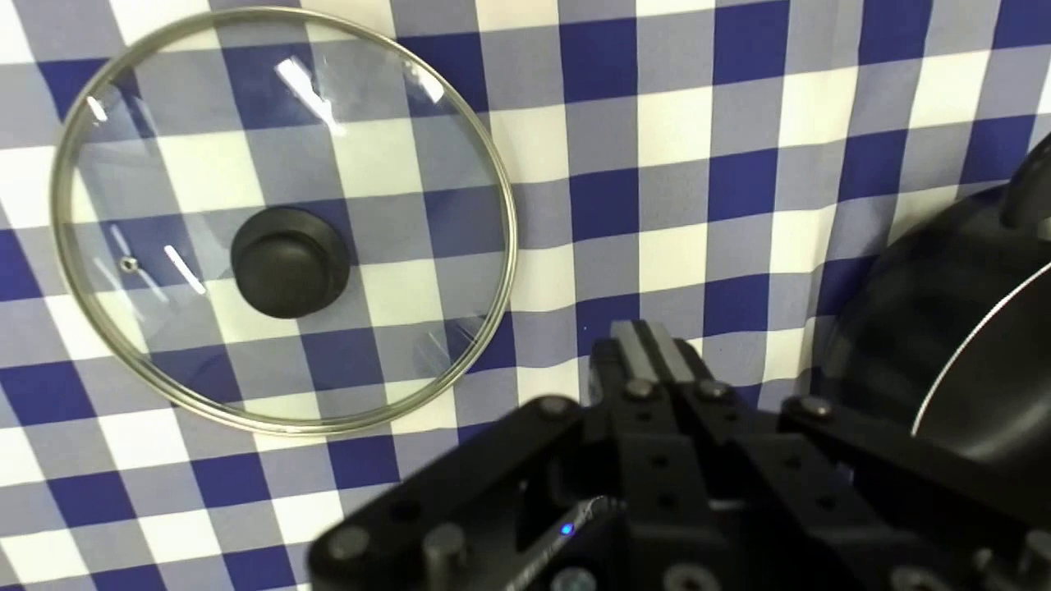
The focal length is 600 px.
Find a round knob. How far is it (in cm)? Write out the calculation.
Pixel: (290, 257)
Edges: (290, 208), (290, 318)
Size in the image = 318 - 208 = 110 px
Real size: about 5.6 cm
Depth = focal length * real size / size in the image = 600 * 5.6 / 110 = 30.5 cm
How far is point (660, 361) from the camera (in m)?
0.147
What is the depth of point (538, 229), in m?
0.367
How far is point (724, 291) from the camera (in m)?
0.401
